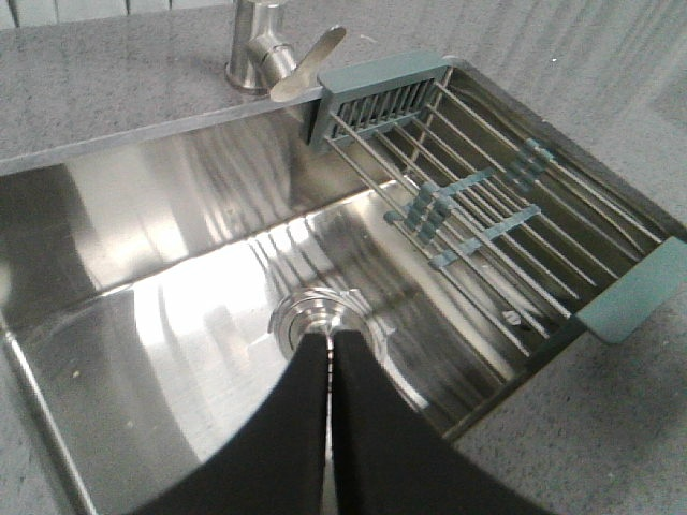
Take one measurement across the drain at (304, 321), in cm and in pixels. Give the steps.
Actual size ≈ 12.6 cm
Edges: (269, 328), (368, 310)
Size in the image = √((368 − 269)² + (328 − 310)²) = 101 px
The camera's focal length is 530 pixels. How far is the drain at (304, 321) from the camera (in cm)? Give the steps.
Distance = focal length × actual size / size in the image = 530 × 12.6 / 101 = 66.1 cm
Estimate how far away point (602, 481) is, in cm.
34.3
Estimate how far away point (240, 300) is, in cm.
61.3
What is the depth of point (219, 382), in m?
0.547
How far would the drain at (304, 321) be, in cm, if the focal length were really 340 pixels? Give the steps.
Distance = focal length × actual size / size in the image = 340 × 12.6 / 101 = 42.4 cm
